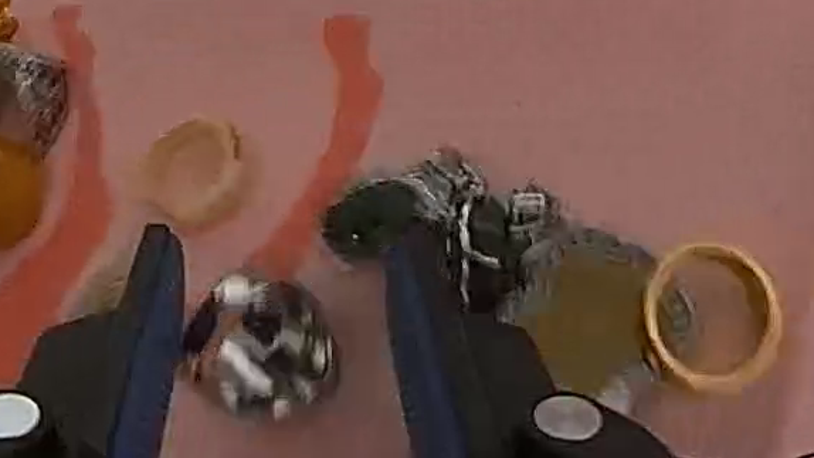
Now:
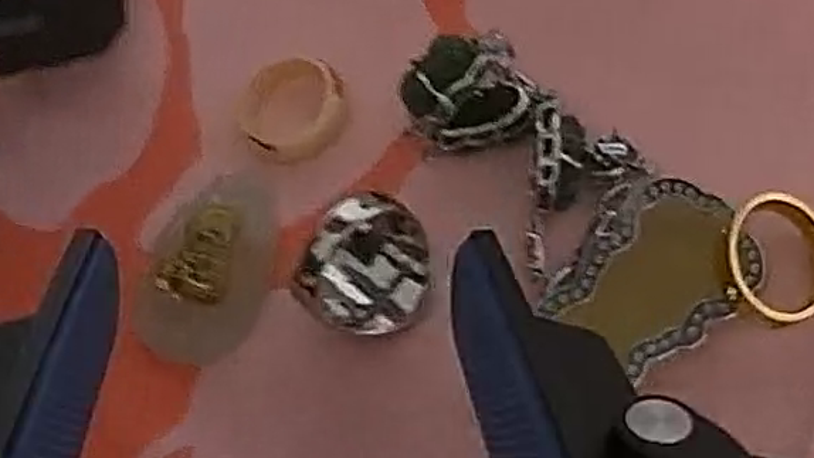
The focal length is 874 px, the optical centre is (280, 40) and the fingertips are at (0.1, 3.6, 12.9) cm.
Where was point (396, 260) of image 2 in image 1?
[295, 339]
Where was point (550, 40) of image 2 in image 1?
[459, 82]
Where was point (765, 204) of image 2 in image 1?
[693, 253]
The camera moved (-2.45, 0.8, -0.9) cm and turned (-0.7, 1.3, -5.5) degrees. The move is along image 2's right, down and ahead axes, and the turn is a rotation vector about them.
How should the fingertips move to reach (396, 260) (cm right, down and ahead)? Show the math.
In image 1: (295, 339)
Lens distortion: small
Corrected for the turn = (295, 339) rotated by (0.7, -1.3, 5.5) degrees = (247, 326)
Shift in x = 247 - 396 = -149 px
Pixels from centre = 247 - 280 = -33 px
Depth = (focal length · move right - pixels from centre · move ahead) / shift = (874 · (-2.45) - (-33) · (-0.9)) / (-149) = (-2141.3 - 29.7) / (-149) = -2171 / (-149) = 14.6 cm
Right of the camera = (x - centre x) · depth / focal length = (396 - 280) · 14.6 / 874 = 1.9 cm
Down from the camera = (y - centre y) · depth / focal length = (260 - 40) · 14.6 / 874 = 3.7 cm
Offset = (right, down, depth) - fingertips = (1.9, 3.7, 14.6) - (0.1, 3.6, 12.9) = (1.8, 0.1, 1.7) cm
Between the fingers? no
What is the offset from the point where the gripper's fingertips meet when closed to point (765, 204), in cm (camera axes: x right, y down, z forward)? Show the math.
In image 1: (693, 253)
Lens distortion: too large to triangulate
Depth by eye ≈ 12.4 cm
Right of the camera ≈ 7.8 cm
Down from the camera ≈ 2.7 cm
Offset = (right, down, depth) - fingertips = (7.8, 2.7, 12.4) - (0.1, 3.6, 12.9) = (7.7, -0.9, -0.5) cm
Between the fingers? no
